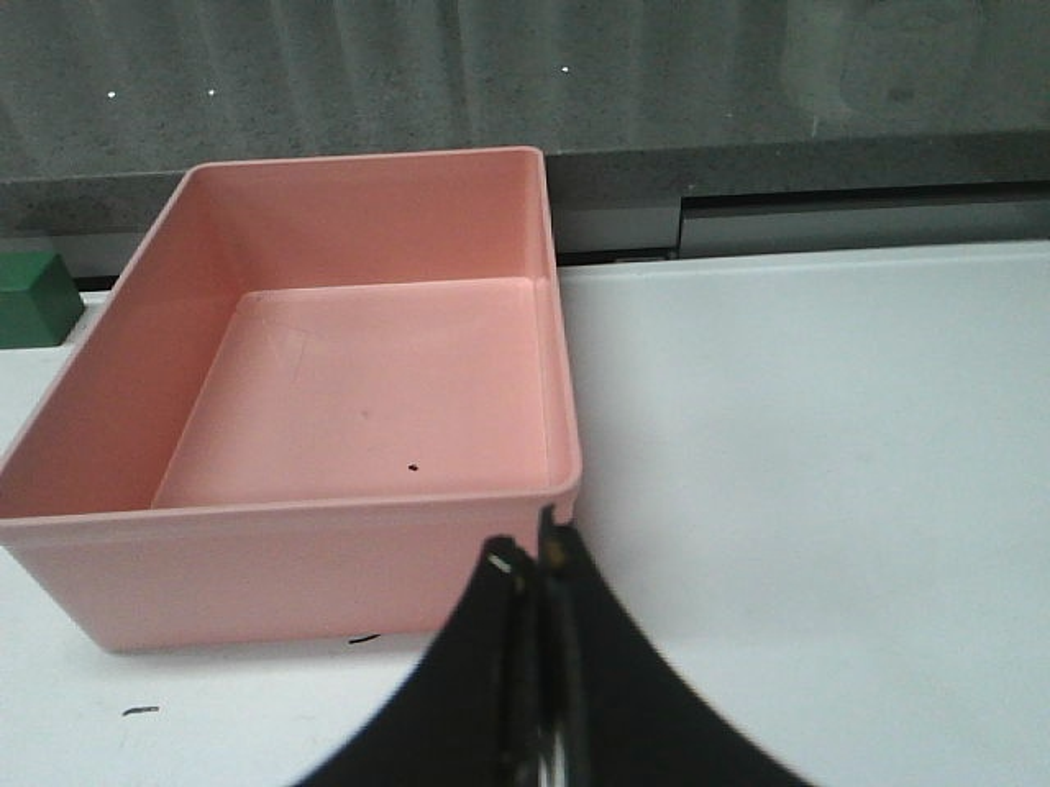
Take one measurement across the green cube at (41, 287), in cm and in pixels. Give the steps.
Real size ≈ 6.4 cm
Edge pixels: (41, 253), (41, 345)
Size in the image = 345 - 253 = 92 px
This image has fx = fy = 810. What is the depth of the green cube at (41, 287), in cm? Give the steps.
Distance from the camera = focal length · real size / size in the image = 810 · 6.4 / 92 = 56.3 cm
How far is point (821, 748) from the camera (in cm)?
33.4
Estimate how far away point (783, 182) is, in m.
0.581
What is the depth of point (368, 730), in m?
0.070
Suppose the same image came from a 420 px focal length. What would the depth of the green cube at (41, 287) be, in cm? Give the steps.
Distance from the camera = focal length · real size / size in the image = 420 · 6.4 / 92 = 29.2 cm
